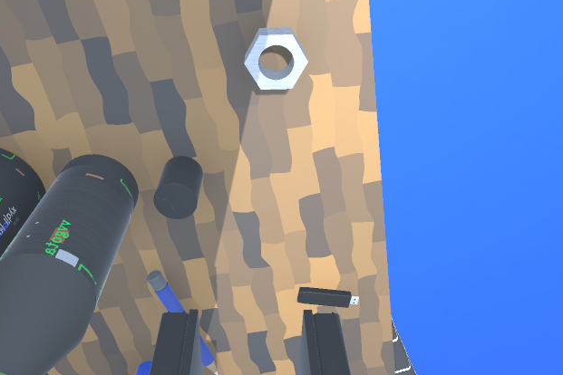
Is the marker at a distance of less than 6 inches from the tips of the gripper fingers? Return a boolean.
false
Is the cylinder seen at (179, 187) at a distance of less than 5 inches from the tips of the gripper fingers? Return a boolean.
false
Is the bottle at a distance of less than 4.4 inches from the tips of the gripper fingers? Return a boolean.
false
Is the nut at a distance of less than 15 inches from the tips of the gripper fingers? Return a boolean.
true
Is the point at (180, 15) at a distance of less than 20 inches from the tips of the gripper fingers? Return a boolean.
true
Is the plug at a distance of less than 4.7 inches from the tips of the gripper fingers? Return a boolean.
false
Where does the point at (162, 247) sit laterally compared with the fingertips? (in inches) Round it.
3 inches to the left, more or less.
The point at (162, 247) — depth? (in inches) Round it.
The point at (162, 247) sits about 15 inches away.
